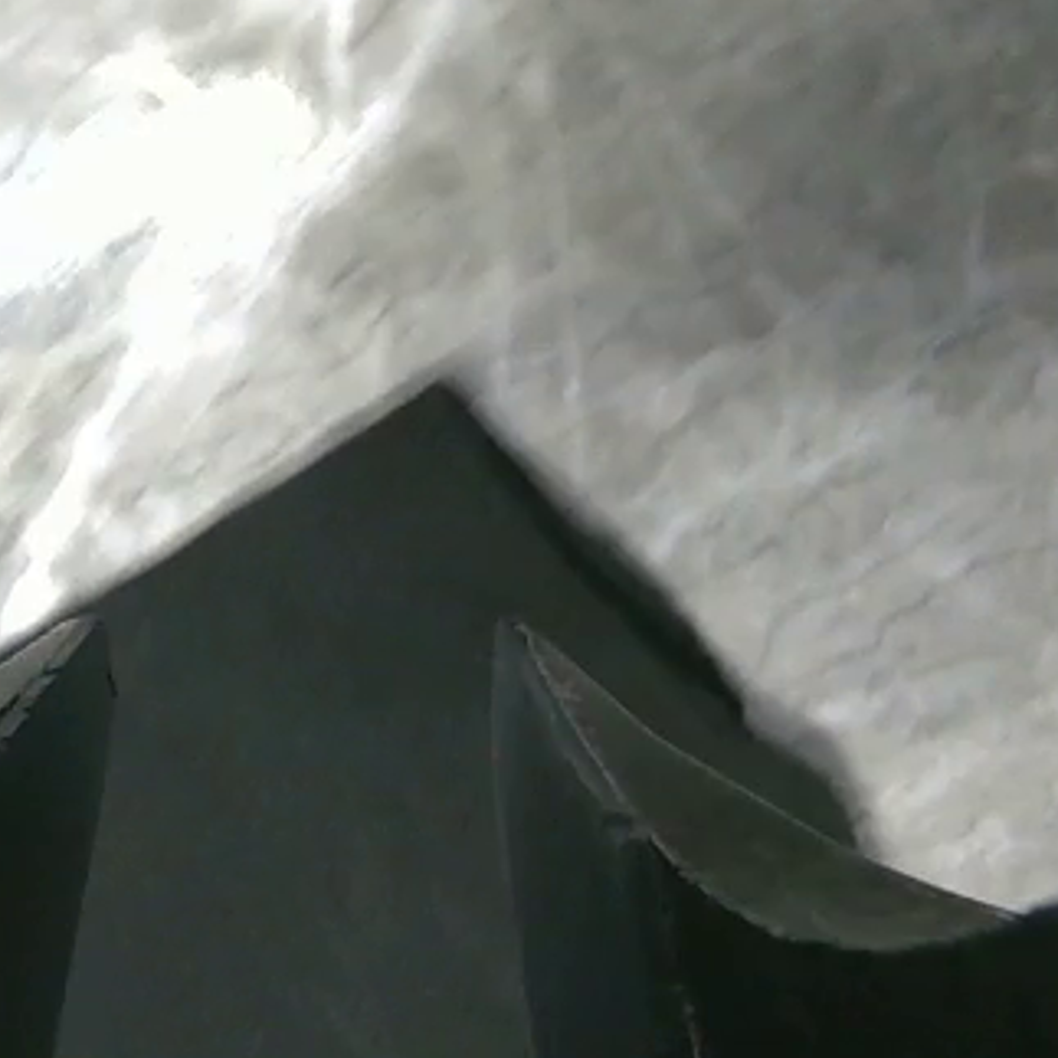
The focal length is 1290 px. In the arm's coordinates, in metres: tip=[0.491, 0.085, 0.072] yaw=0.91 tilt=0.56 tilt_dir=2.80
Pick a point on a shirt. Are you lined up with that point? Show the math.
Shirt: pixel (316, 669)
Going straight down, the gripper lands at: (379, 500)
Offset right in the picture ~ -0.010 m
Offset up in the picture ~ -0.031 m
Picture right, in the arm's axes = (cos(yaw), sin(yaw)) = (cos(0.91), sin(0.91)) = (0.614, 0.790)
Picture up, in the arm's axes = (-sin(yaw), cos(yaw)) = (-0.790, 0.614)
Move = offset right * picture right + offset up * picture up = -0.010 * (0.614, 0.790) + (-0.031) * (-0.790, 0.614) = (0.018, -0.027) m
Target = tip + move = (0.491, 0.085) + (0.018, -0.027) = (0.509, 0.058) m
Length of the move = sqrt(0.018**2 + (-0.027)**2) = 0.032 m
Lined up (within 0.02 m)? 0.032 >= 0.02, so no
